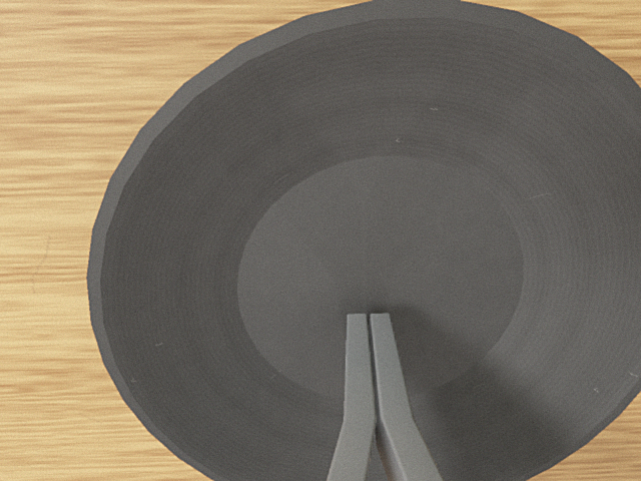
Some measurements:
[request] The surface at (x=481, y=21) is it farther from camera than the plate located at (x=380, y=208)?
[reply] No
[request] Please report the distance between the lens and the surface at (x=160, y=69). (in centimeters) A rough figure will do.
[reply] That's 10 cm.
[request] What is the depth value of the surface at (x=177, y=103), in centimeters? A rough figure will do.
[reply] I'd say 8 cm.
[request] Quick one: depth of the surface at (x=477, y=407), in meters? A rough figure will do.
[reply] Looks like 0.13 m.
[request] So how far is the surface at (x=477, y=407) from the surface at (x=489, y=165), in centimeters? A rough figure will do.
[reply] It's about 8 cm.
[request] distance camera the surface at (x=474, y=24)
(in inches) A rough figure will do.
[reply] It's roughly 3 in from the lens.
